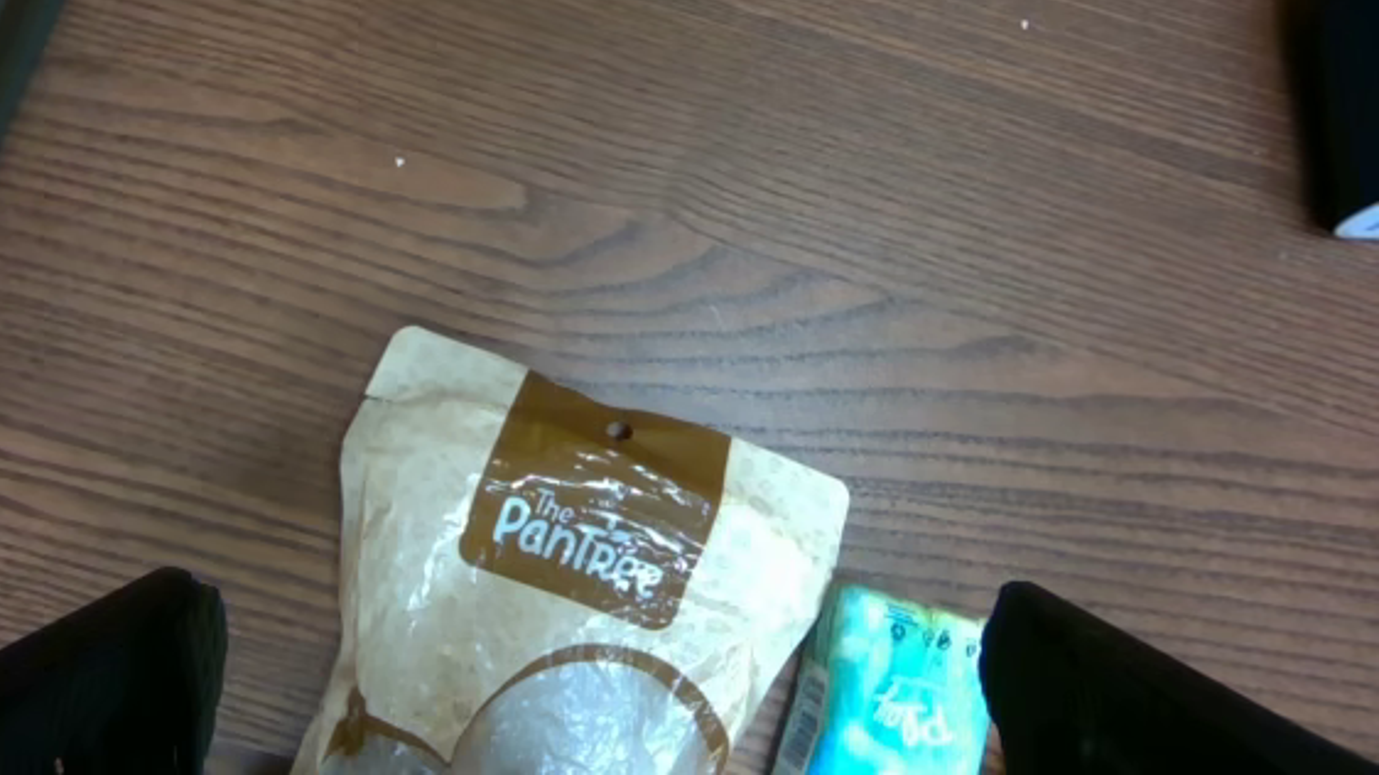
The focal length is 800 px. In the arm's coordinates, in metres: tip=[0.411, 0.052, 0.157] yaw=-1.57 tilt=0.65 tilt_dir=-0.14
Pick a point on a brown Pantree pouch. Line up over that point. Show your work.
Brown Pantree pouch: pixel (590, 550)
Going straight down, the gripper lands at: (543, 539)
Gap right in the image ≈ 0.014 m
Gap up in the image ≈ -0.003 m
Image right, in the arm's axes = (cos(yaw), sin(yaw)) = (cos(-1.57), sin(-1.57)) = (0.001, -1.000)
Image up, in the arm's axes = (-sin(yaw), cos(yaw)) = (1.000, 0.001)
Move = gap right × image right + gap up × image up = 0.014 × (0.001, -1.000) + (-0.003) × (1.000, 0.001) = (-0.003, -0.014) m
Target = tip + move = (0.411, 0.052) + (-0.003, -0.014) = (0.408, 0.038) m
Distance to move = √((-0.003)² + (-0.014)²) = 0.014 m
Lined up before the move (within 0.02 m)? 0.014 < 0.02, so yes
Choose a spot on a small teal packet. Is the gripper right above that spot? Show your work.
Small teal packet: pixel (891, 717)
Going straight down, the gripper lands at: (543, 539)
Gap right in the image ≈ 0.102 m
Gap up in the image ≈ -0.051 m
Image right, in the arm's axes = (cos(yaw), sin(yaw)) = (cos(-1.57), sin(-1.57)) = (0.001, -1.000)
Image up, in the arm's axes = (-sin(yaw), cos(yaw)) = (1.000, 0.001)
Move = gap right × image right + gap up × image up = 0.102 × (0.001, -1.000) + (-0.051) × (1.000, 0.001) = (-0.051, -0.102) m
Target = tip + move = (0.411, 0.052) + (-0.051, -0.102) = (0.360, -0.050) m
Distance to move = √((-0.051)² + (-0.102)²) = 0.114 m
Lined up (within 0.02 m)? 0.114 ≥ 0.02, so no
